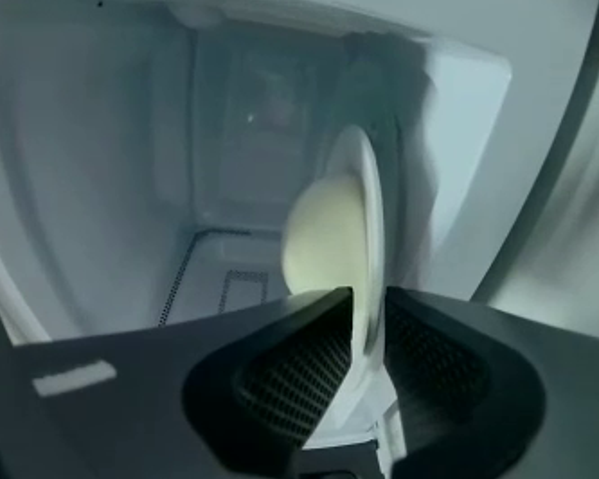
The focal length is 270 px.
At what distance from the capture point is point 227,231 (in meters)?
0.41

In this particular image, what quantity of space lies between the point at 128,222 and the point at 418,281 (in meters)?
0.27

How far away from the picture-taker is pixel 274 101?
11.79 inches

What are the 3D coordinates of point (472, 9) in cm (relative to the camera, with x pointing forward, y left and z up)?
(4.2, -4.1, 5.6)

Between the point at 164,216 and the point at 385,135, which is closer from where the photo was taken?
the point at 385,135

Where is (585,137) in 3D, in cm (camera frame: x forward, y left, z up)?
(6.3, -10.9, 3.2)

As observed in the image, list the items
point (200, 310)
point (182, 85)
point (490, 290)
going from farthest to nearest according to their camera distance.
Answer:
point (200, 310) → point (182, 85) → point (490, 290)

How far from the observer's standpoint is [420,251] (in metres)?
0.11

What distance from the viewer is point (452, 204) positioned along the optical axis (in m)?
0.09

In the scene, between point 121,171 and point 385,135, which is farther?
point 121,171

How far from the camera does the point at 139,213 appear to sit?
28.5 cm

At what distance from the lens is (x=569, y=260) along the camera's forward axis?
8.1 centimetres

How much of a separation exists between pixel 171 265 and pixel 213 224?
90 millimetres

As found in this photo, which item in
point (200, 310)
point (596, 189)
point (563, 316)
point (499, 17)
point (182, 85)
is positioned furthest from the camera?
point (200, 310)

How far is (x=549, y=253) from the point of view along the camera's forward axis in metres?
0.09

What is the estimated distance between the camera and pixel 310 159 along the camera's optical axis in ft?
1.14

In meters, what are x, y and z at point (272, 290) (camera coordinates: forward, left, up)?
(0.367, 0.035, -0.066)

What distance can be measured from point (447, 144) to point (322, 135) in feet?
0.84

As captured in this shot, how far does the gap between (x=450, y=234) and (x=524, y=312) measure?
0.223ft

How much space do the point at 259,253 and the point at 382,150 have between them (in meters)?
0.29

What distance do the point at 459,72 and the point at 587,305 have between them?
0.11 m

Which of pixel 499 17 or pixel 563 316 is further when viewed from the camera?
pixel 563 316

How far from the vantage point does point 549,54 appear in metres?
0.04
